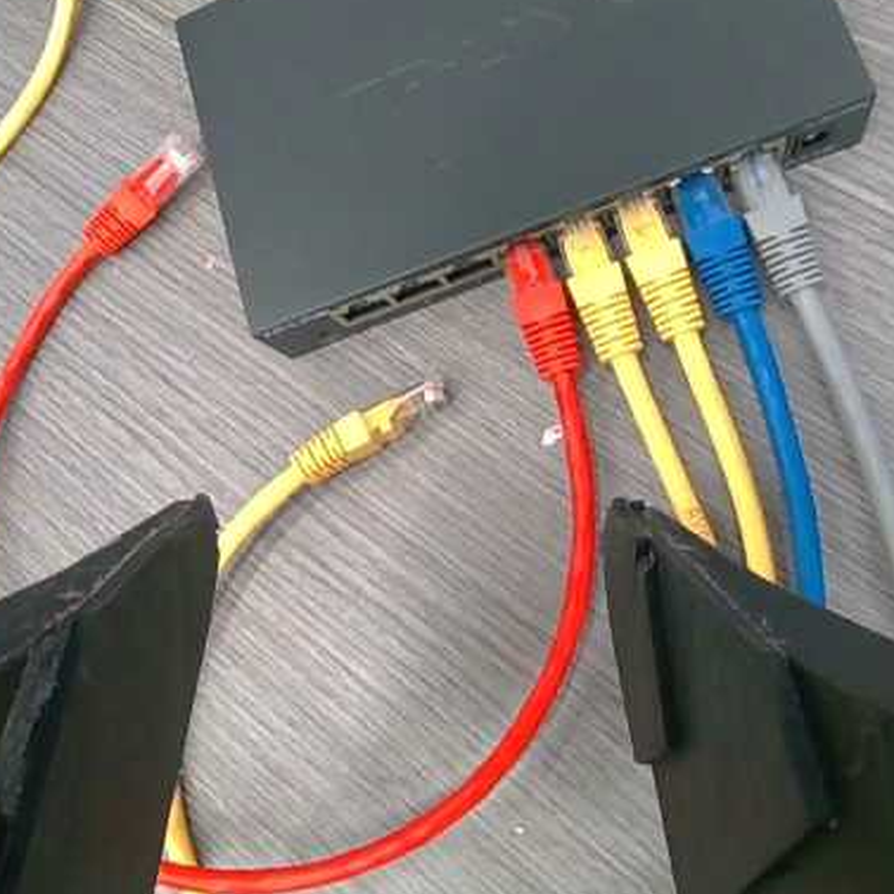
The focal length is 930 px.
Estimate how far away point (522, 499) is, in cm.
23.6
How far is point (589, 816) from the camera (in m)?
0.22
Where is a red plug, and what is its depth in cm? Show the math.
Position in the image: (544, 311)
Edges: (518, 244), (566, 373)
Size in pixels = √((566 − 518)² + (373 − 244)²) = 138 px
Real size ≈ 3.4 cm
Distance = focal length × real size ÷ size in pixels = 930 × 3.4 ÷ 138 = 22.9 cm
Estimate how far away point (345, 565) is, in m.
0.25
